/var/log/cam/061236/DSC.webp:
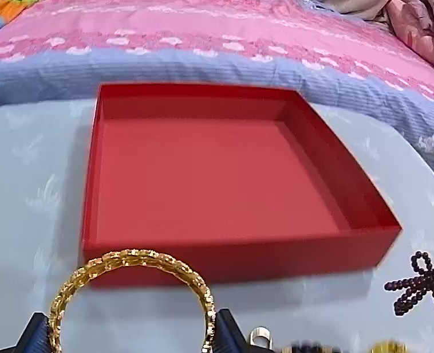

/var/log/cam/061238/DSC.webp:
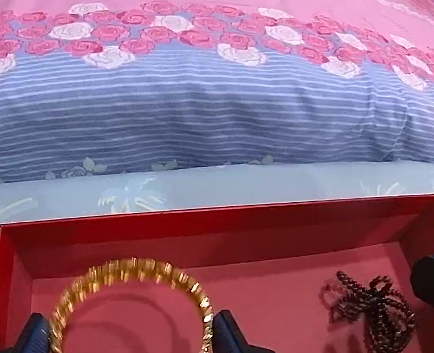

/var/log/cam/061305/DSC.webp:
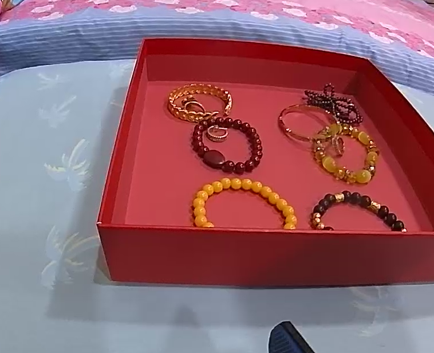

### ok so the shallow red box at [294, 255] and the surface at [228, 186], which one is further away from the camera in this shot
the surface at [228, 186]

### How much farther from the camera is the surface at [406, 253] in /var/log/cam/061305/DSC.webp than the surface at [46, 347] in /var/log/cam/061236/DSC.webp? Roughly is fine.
8 centimeters

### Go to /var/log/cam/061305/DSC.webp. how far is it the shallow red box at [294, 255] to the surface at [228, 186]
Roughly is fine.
~9 centimeters

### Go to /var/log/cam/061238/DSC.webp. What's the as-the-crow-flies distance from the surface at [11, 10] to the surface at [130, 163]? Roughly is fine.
~22 centimeters

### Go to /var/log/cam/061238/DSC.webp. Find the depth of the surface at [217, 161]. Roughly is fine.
~28 centimeters

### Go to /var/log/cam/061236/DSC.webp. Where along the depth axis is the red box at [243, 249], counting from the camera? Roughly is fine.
~22 centimeters

